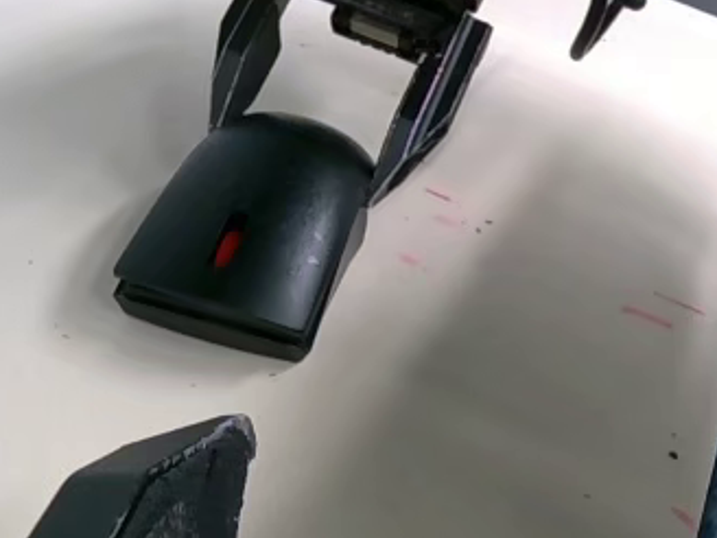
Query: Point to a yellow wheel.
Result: I can't see the yellow wheel here.
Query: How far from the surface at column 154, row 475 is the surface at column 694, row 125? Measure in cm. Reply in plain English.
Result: Best guess: 47.7 centimetres.
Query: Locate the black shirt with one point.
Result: The camera can't see the black shirt from here.
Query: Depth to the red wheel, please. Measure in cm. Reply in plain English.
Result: Estimated at 26.0 centimetres.
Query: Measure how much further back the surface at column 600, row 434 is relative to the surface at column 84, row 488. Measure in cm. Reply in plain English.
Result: The surface at column 600, row 434 is farther by 18.2 centimetres.
